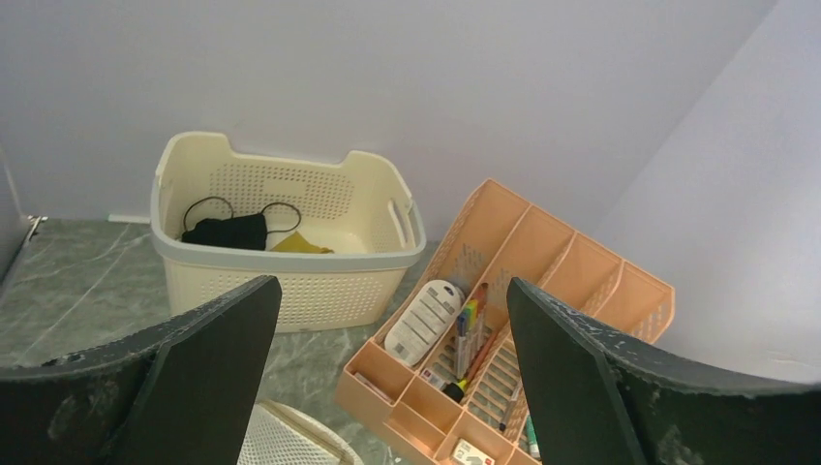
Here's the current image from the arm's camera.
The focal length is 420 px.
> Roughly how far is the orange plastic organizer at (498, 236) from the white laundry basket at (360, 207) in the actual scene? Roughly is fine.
28 cm
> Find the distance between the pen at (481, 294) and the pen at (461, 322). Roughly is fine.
7 cm
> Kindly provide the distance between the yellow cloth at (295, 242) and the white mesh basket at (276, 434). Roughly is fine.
43 cm
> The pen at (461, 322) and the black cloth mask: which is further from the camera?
The black cloth mask
